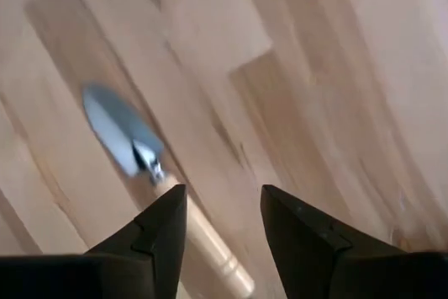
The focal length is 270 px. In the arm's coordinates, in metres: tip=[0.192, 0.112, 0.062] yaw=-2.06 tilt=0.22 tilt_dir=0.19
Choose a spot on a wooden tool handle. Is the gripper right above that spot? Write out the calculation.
Wooden tool handle: pixel (202, 234)
Going straight down, the gripper lands at: (234, 152)
Offset right in the image ≈ -0.020 m
Offset up in the image ≈ -0.056 m
Image right, in the arm's axes = (cos(yaw), sin(yaw)) = (cos(-2.06), sin(-2.06)) = (-0.470, -0.883)
Image up, in the arm's axes = (-sin(yaw), cos(yaw)) = (0.883, -0.470)
Move = offset right × image right + offset up × image up = -0.020 × (-0.470, -0.883) + (-0.056) × (0.883, -0.470) = (-0.040, 0.044) m
Goal = tip + move = (0.192, 0.112) + (-0.040, 0.044) = (0.152, 0.156) m
Length of the move = √((-0.040)² + 0.044²) = 0.059 m
Lined up (within 0.02 m)? 0.059 ≥ 0.02, so no
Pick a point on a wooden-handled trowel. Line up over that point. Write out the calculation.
Wooden-handled trowel: pixel (125, 135)
Going straight down, the gripper lands at: (234, 152)
Offset right in the image ≈ -0.076 m
Offset up in the image ≈ 0.011 m
Image right, in the arm's axes = (cos(yaw), sin(yaw)) = (cos(-2.06), sin(-2.06)) = (-0.470, -0.883)
Image up, in the arm's axes = (-sin(yaw), cos(yaw)) = (0.883, -0.470)
Move = offset right × image right + offset up × image up = -0.076 × (-0.470, -0.883) + 0.011 × (0.883, -0.470) = (0.045, 0.062) m
Goal = tip + move = (0.192, 0.112) + (0.045, 0.062) = (0.237, 0.174) m
Length of the move = √(0.045² + 0.062²) = 0.077 m
Lined up already (within 0.02 m)? 0.077 ≥ 0.02, so no
